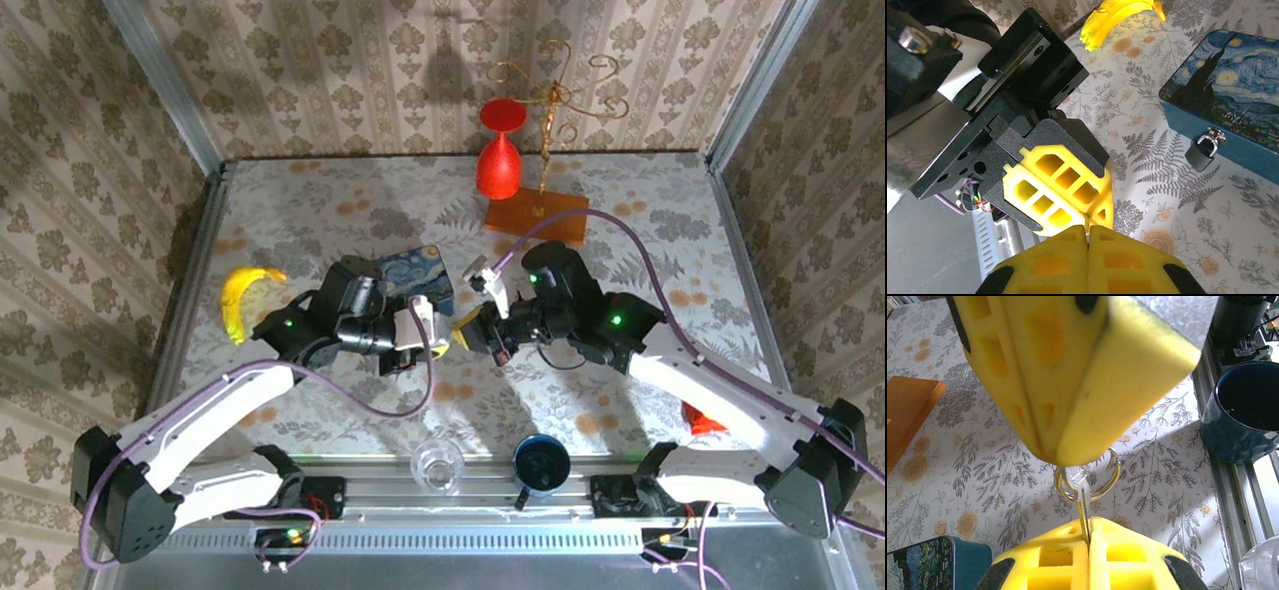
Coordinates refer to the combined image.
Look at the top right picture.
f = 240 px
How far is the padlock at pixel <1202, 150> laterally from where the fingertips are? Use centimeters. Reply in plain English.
With respect to the gripper tips, the lateral displacement of the padlock at pixel <1202, 150> is 14.8 centimeters right.

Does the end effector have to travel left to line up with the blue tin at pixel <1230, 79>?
No.

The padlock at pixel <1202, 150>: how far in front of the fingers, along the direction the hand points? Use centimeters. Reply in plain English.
Looking down the gripper's axis, the fingertips are behind the padlock at pixel <1202, 150> by 19.8 centimeters.

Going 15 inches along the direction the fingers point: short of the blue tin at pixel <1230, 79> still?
No.

